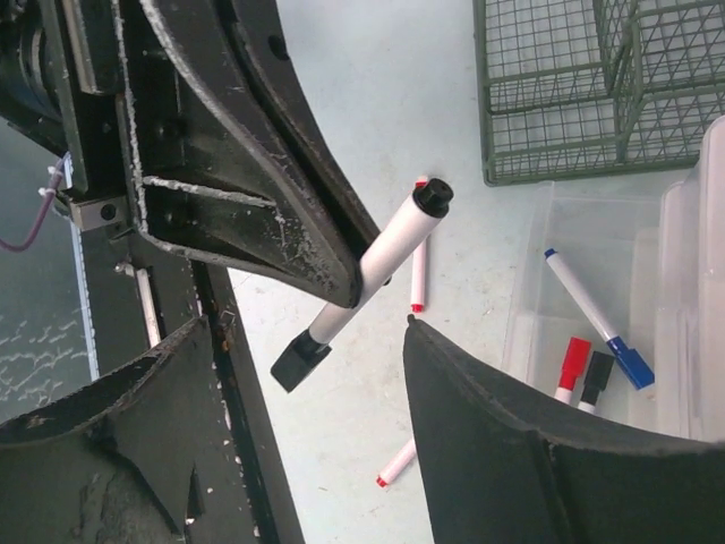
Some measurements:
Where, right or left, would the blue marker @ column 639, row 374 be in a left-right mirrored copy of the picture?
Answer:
left
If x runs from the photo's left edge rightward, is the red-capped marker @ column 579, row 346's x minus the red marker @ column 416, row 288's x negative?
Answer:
no
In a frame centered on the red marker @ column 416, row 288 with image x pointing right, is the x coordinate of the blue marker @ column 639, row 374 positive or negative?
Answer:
positive
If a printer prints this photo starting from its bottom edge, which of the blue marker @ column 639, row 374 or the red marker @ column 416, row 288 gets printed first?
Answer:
the blue marker
